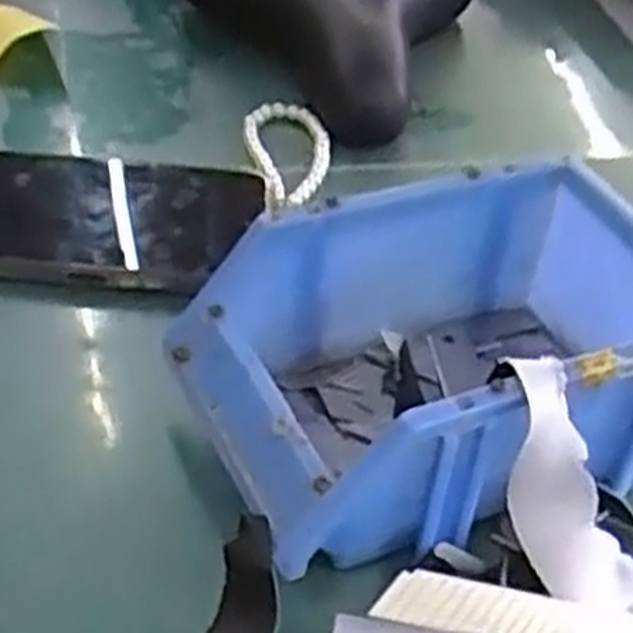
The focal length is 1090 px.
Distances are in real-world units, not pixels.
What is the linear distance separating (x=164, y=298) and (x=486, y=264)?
14.1 centimetres

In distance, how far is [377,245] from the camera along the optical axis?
438 mm

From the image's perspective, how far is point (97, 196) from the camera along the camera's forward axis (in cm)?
52.0

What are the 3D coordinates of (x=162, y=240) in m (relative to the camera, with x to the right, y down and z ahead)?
(-0.071, -0.035, 0.506)

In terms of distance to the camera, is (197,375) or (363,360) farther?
(363,360)

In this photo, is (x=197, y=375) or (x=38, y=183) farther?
(x=38, y=183)

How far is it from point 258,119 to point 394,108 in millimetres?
75

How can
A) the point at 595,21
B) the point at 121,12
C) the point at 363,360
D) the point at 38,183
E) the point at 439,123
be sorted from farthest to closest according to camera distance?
1. the point at 595,21
2. the point at 121,12
3. the point at 439,123
4. the point at 38,183
5. the point at 363,360

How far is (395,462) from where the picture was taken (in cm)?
33.7

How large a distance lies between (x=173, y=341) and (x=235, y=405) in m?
0.05

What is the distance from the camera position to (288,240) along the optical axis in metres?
0.42

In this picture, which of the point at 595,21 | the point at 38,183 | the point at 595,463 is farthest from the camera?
the point at 595,21

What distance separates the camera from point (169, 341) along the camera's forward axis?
16.67 inches

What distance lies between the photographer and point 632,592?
0.37 m

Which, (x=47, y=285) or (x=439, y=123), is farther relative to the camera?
(x=439, y=123)

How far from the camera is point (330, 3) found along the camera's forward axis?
2.208 ft

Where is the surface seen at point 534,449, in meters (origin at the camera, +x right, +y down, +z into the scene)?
(0.070, 0.043, 0.350)

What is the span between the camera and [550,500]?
0.36 metres

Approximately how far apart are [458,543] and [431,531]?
0.048 ft

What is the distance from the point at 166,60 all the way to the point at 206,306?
29.7 centimetres

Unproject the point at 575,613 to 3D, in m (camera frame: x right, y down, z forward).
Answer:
(0.086, 0.099, 0.356)

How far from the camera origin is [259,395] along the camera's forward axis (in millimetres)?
380

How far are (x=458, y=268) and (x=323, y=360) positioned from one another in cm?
7.0
